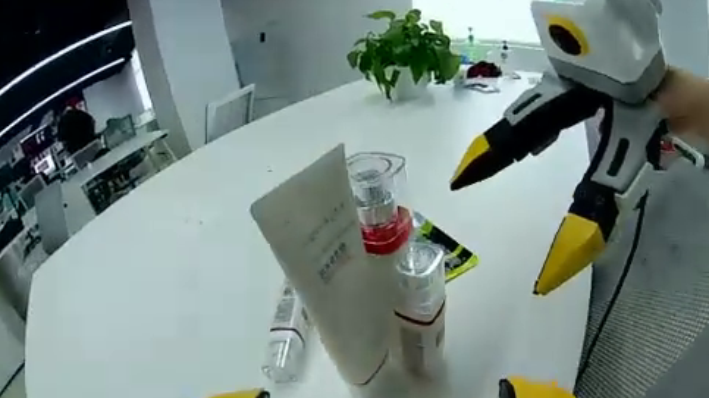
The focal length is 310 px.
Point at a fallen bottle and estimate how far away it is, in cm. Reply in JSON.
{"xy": [285, 334], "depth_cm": 25.9}
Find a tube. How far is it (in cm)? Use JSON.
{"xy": [325, 259], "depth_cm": 14.3}
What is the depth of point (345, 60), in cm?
248.7
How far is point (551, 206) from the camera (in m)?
0.392
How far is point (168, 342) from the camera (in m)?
0.295
